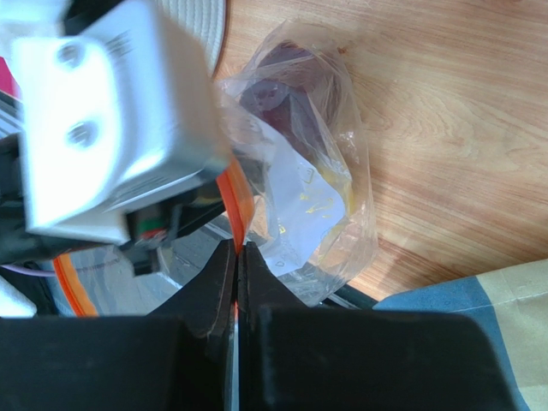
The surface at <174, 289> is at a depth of 54.6 centimetres.
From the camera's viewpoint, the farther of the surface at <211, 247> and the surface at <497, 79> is the surface at <211, 247>.
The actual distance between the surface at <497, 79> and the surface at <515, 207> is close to 9.0 centimetres.
